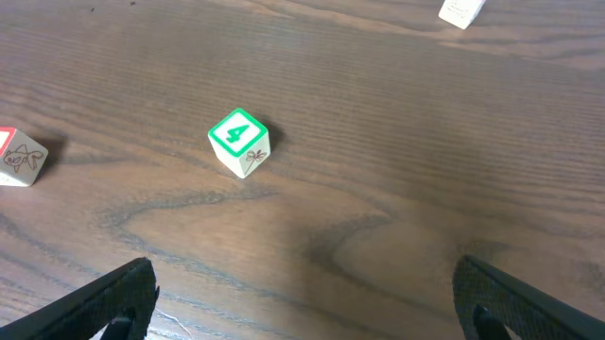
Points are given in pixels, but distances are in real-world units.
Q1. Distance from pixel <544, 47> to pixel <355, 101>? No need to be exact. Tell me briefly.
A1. I'd say 19 cm.

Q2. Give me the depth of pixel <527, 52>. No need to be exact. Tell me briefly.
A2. Pixel <527, 52> sits about 28 cm away.

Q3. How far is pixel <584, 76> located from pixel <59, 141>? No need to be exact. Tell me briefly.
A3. My estimate is 44 cm.

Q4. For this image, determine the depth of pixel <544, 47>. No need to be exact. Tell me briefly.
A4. Looks like 28 cm.

